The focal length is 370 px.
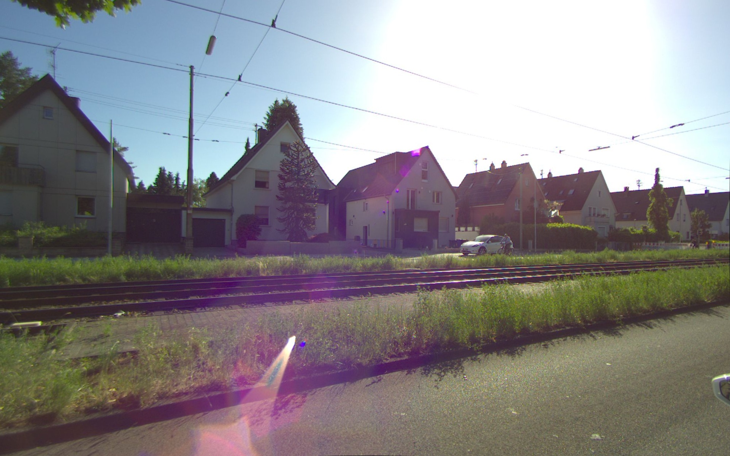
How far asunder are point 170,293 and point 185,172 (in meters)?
15.3

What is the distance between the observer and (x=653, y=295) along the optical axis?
26.1 feet

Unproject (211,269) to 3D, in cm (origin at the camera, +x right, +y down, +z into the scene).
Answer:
(-495, 119, 1190)

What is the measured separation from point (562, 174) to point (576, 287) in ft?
191

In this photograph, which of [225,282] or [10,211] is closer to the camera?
[225,282]

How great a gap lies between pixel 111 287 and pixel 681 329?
1286 centimetres

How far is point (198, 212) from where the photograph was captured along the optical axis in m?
28.0

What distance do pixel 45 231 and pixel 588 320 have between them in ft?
83.4

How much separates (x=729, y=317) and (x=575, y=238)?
37927mm

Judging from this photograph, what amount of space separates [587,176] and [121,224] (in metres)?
57.9

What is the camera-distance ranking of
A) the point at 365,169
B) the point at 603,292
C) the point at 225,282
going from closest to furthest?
the point at 603,292 → the point at 225,282 → the point at 365,169

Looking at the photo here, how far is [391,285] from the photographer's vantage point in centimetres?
1137

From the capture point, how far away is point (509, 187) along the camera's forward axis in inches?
1774

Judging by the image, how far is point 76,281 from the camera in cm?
1002

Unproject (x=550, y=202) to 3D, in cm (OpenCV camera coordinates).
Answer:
(2740, -408, 5617)

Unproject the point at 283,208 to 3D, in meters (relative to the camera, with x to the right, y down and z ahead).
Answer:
(-6.15, -1.57, 27.44)

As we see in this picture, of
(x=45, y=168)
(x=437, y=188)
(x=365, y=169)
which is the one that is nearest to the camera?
(x=45, y=168)

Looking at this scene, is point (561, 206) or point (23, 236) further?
point (561, 206)

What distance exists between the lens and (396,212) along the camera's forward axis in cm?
3567

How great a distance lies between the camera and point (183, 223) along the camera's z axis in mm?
27042

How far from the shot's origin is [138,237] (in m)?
26.7

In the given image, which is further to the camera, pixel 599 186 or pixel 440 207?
pixel 599 186

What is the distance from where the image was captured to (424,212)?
3616 centimetres
